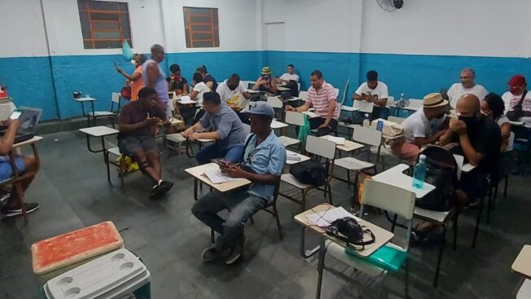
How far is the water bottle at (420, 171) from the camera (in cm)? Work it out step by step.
Endpoints: (423, 154), (417, 188)
True size ≈ 28.9 cm
Size in the image = √((423 − 417)² + (188 − 154)²) = 35 px
Focal length ≈ 330 px
Depth = focal length × true size / size in the image = 330 × 28.9 / 35 = 272.5 cm
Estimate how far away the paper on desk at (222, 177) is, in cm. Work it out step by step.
Endpoints: (208, 178), (241, 178)
True size ≈ 29.2 cm
Size in the image = 241 − 208 = 33 px
Depth = focal length × true size / size in the image = 330 × 29.2 / 33 = 292.0 cm
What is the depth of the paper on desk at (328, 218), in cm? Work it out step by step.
Endpoints: (308, 222), (350, 212)
True size ≈ 29.9 cm
Size in the image = √((350 − 308)² + (222 − 212)²) = 43 px
Depth = focal length × true size / size in the image = 330 × 29.9 / 43 = 229.5 cm
